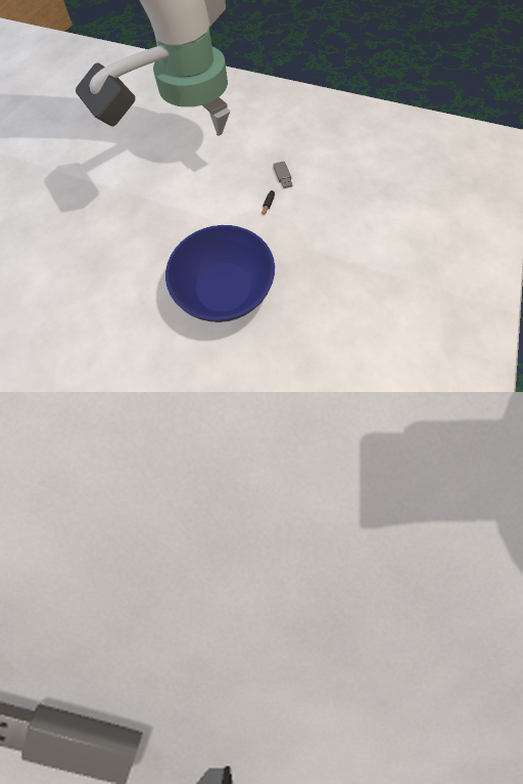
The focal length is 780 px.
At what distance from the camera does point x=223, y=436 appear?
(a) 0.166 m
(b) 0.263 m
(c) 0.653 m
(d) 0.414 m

a

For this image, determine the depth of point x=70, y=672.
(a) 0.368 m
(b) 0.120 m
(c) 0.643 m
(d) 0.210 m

d

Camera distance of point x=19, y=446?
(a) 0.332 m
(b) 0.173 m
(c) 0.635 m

b

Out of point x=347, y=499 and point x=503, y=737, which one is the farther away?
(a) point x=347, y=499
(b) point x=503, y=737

b

